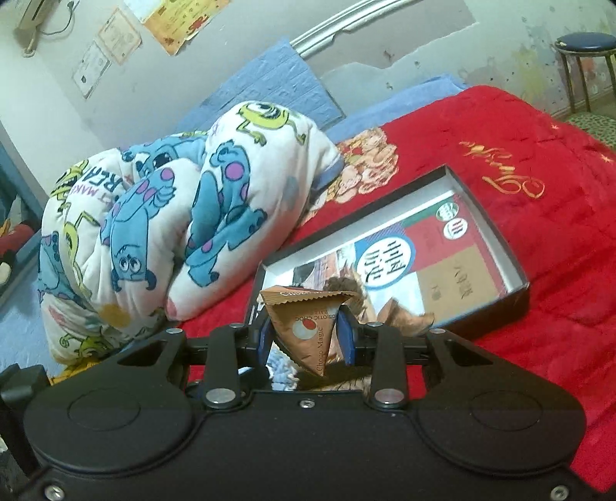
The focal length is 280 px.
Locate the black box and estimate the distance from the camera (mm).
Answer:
(496, 308), 180 mm

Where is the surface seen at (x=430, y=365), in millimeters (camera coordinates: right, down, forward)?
(38, 37, 76)

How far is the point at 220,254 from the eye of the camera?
19.41 inches

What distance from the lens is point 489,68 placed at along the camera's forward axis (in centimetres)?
83.4

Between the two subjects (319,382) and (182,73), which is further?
(182,73)

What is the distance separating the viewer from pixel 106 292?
1.619 ft

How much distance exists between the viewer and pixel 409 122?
22.95 inches

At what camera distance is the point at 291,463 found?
1.50 inches

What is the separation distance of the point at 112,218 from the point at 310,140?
46.8cm

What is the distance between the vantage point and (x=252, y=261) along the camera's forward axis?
0.51 metres

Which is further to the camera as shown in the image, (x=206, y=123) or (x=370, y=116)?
(x=206, y=123)

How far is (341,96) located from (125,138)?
110.7 cm

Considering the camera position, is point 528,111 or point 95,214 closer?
point 528,111

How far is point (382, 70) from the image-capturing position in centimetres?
94.1

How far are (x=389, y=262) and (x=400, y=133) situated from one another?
0.37m

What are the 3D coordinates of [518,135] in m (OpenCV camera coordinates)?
(0.333, -0.168, 0.337)

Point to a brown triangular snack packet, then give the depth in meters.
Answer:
(313, 328), 0.127 meters

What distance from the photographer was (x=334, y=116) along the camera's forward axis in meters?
1.08

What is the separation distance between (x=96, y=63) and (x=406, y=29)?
4.794ft
